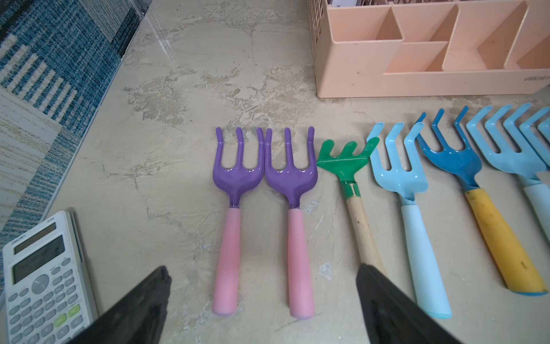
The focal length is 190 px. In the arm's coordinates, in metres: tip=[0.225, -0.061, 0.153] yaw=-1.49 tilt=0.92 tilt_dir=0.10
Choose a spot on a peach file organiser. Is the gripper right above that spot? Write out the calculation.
Peach file organiser: pixel (416, 74)
Going straight down, the gripper lands at: (270, 271)
Offset right in the image ≈ 0.205 m
Offset up in the image ≈ 0.229 m
Image right, in the arm's axes = (cos(yaw), sin(yaw)) = (cos(-1.49), sin(-1.49)) = (0.081, -0.997)
Image up, in the arm's axes = (-sin(yaw), cos(yaw)) = (0.997, 0.081)
Move = offset right · image right + offset up · image up = 0.205 · (0.081, -0.997) + 0.229 · (0.997, 0.081) = (0.245, -0.186) m
New position = tip + move = (0.225, -0.061) + (0.245, -0.186) = (0.470, -0.247) m
Length of the move = √(0.245² + (-0.186)²) = 0.308 m
Lined up (within 0.02 m)? 0.308 ≥ 0.02, so no
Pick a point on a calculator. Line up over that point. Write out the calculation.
Calculator: pixel (41, 283)
Going straight down, the gripper lands at: (270, 271)
Offset right in the image ≈ -0.260 m
Offset up in the image ≈ -0.013 m
Image right, in the arm's axes = (cos(yaw), sin(yaw)) = (cos(-1.49), sin(-1.49)) = (0.081, -0.997)
Image up, in the arm's axes = (-sin(yaw), cos(yaw)) = (0.997, 0.081)
Move = offset right · image right + offset up · image up = -0.260 · (0.081, -0.997) + (-0.013) · (0.997, 0.081) = (-0.034, 0.258) m
New position = tip + move = (0.225, -0.061) + (-0.034, 0.258) = (0.191, 0.197) m
Length of the move = √((-0.034)² + 0.258²) = 0.260 m
Already lined up (within 0.02 m)? 0.260 ≥ 0.02, so no
